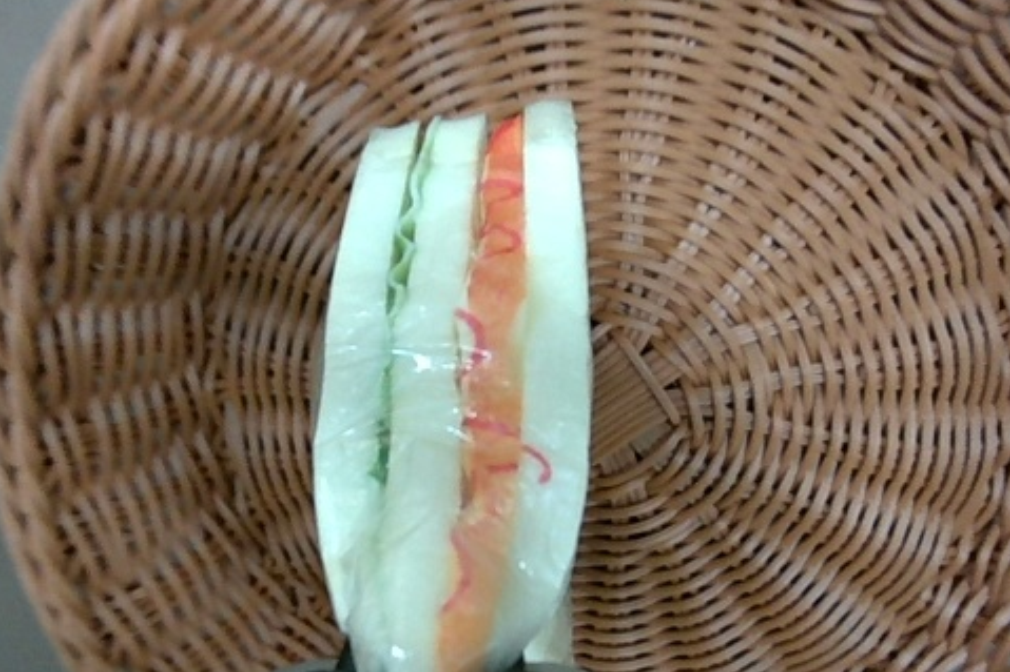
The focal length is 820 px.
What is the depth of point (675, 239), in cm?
21.0
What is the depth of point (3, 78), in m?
0.227
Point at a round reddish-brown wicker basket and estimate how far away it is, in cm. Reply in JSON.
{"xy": [840, 293], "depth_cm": 20.5}
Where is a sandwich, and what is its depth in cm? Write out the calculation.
Position in the image: (454, 462)
Edge pixels: (315, 481), (587, 481)
Apparent size = 587 - 315 = 272 px
Physical size ≈ 4.6 cm
Depth = focal length * physical size / apparent size = 820 * 4.6 / 272 = 13.9 cm
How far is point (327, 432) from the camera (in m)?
0.141
